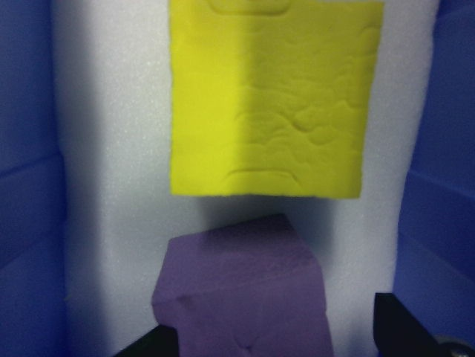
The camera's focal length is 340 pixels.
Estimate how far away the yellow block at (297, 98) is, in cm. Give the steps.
Physical size ≈ 5.7 cm
Edge pixels: (172, 96), (368, 100)
Apparent size = √((368 - 172)² + (100 - 96)²) = 196 px
Distance from the camera = focal length · physical size / apparent size = 340 · 5.7 / 196 = 9.9 cm
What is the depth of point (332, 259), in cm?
17.7
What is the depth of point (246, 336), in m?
0.121
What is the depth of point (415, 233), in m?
0.163
